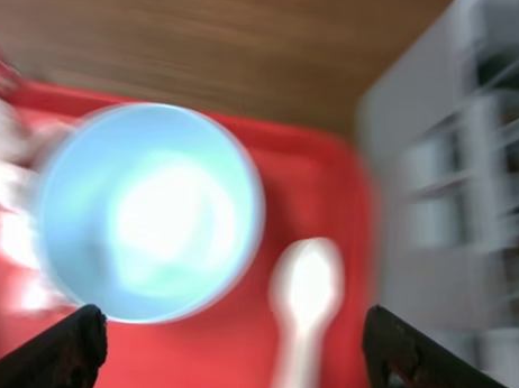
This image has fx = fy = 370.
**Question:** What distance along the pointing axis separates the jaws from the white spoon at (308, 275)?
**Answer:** 11.2 centimeters

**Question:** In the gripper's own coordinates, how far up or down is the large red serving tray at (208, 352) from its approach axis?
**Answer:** 11.1 centimeters down

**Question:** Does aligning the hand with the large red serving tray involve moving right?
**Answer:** No

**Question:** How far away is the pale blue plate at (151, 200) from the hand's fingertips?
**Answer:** 15.8 centimeters

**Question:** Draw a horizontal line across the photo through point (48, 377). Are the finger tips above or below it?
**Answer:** Above

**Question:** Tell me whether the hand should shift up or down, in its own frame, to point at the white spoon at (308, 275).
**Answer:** Down

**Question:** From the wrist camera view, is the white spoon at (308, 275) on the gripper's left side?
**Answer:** No

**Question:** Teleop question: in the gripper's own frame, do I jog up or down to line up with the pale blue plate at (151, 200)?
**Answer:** Down

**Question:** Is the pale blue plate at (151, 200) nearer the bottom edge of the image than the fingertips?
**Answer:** No

